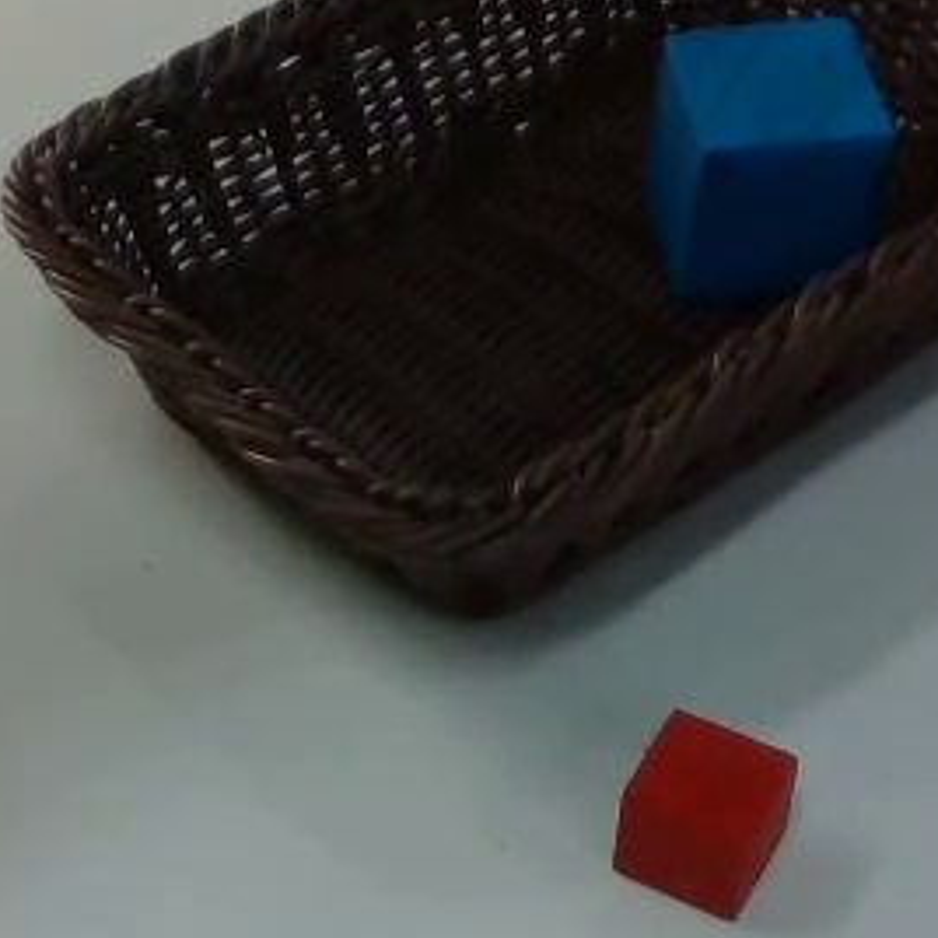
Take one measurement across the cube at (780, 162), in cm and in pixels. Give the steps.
True span ≈ 6.8 cm
Endpoints: (645, 162), (894, 162)
Apparent span = 894 − 645 = 249 px
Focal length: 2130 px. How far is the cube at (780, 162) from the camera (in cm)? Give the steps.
Depth = focal length × true span ÷ apparent span = 2130 × 6.8 ÷ 249 = 58.2 cm
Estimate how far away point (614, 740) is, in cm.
50.4
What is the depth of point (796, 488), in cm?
55.6
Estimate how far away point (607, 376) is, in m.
0.575
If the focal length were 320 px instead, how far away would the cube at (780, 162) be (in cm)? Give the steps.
Depth = focal length × true span ÷ apparent span = 320 × 6.8 ÷ 249 = 8.7 cm
